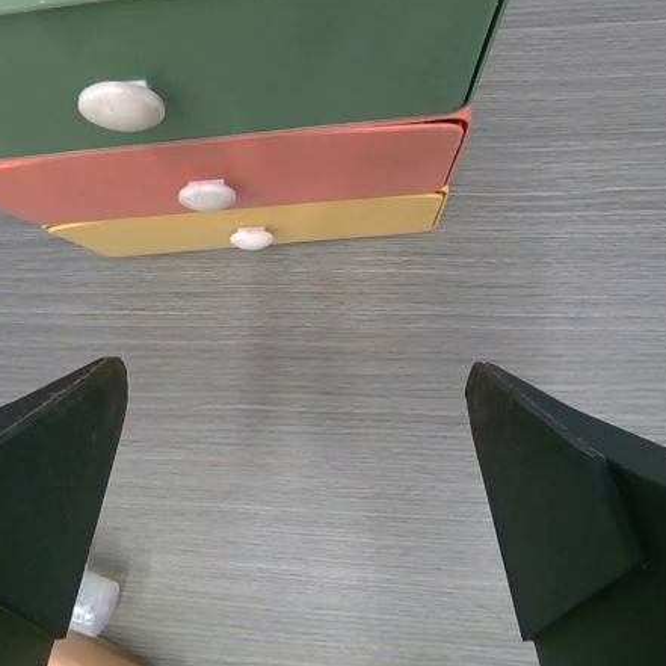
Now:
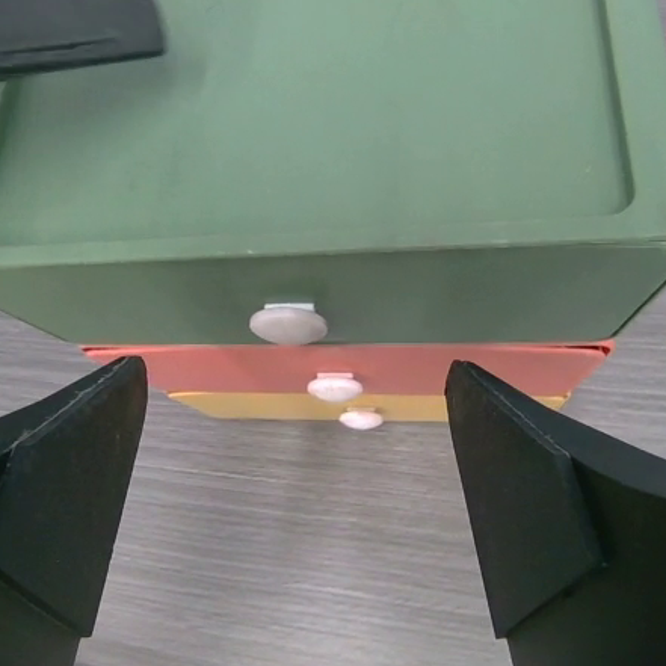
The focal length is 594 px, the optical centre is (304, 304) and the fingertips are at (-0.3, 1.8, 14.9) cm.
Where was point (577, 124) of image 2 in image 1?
out of view
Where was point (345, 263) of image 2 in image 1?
[156, 12]
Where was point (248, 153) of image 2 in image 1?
out of view
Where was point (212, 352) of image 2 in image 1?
[70, 162]
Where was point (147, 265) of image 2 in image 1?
out of view
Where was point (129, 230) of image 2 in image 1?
out of view
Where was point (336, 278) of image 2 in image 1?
[152, 31]
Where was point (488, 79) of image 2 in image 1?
out of view
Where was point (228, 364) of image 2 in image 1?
[94, 178]
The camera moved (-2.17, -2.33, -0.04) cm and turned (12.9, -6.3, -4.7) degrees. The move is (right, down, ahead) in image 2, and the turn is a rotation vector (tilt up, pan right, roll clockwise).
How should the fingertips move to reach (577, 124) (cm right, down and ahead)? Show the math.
Same point in image 1: out of view, so can't triangulate
Depth ≈ 13.5 cm
Right of the camera = (x − centre x) × depth / focal length = (577 − 304) × 13.5 / 594 = 6.2 cm
Down from the camera = (y − centre y) × depth / focal length = (124 − 304) × 13.5 / 594 = -4.1 cm
From the fingertips = (right, down, depth) − fingertips = (6.2, -4.1, 13.5) − (-0.3, 1.8, 14.9) = (6.5, -5.9, -1.4) cm
Would closing now pinch that exact spot? no
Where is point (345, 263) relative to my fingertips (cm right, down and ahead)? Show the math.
Same point in image 1: (156, 12)
Lens distortion: small
Corrected for the turn = (156, 12) rotated by (-12.9, 6.3, 4.7) degrees = (250, 160)
Shift in y = 160 − 263 = -103 px
Pixels from centre = 160 − 304 = -144 px
Depth = (focal length × move down − pixels from centre × move ahead) / shift = (594 × (-2.33) − (-144) × (-0.04)) / (-103) = (-1384.02 − 5.76) / (-103) = -1389.78 / (-103) = 13.5 cm
Right of the camera = (x − centre x) × depth / focal length = (345 − 304) × 13.5 / 594 = 0.9 cm
Down from the camera = (y − centre y) × depth / focal length = (263 − 304) × 13.5 / 594 = -0.9 cm
From the fingertips = (right, down, depth) − fingertips = (0.9, -0.9, 13.5) − (-0.3, 1.8, 14.9) = (1.2, -2.7, -1.4) cm
Would closing now pinch that exact spot? no
